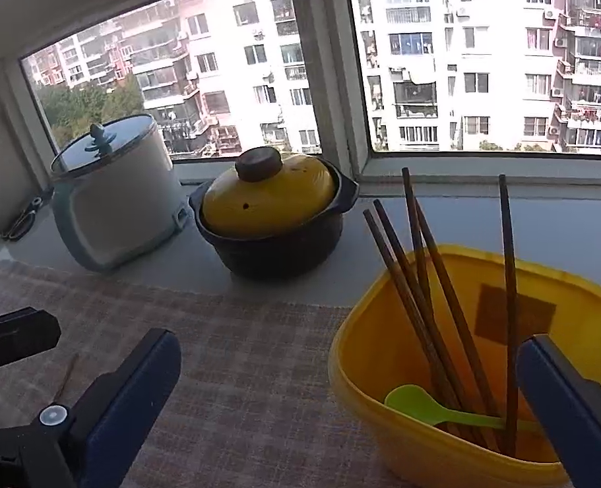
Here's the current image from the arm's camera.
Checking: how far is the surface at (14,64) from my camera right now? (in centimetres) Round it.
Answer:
Around 63 cm
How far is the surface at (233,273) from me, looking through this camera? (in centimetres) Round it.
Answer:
Around 46 cm
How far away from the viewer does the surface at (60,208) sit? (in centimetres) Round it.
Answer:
Around 43 cm
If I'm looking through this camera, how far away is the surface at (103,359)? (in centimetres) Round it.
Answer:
Around 40 cm
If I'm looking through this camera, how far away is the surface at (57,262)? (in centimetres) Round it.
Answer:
Around 57 cm
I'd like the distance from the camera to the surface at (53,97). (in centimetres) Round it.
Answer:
Around 69 cm
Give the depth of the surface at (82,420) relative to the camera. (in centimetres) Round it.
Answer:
Around 7 cm
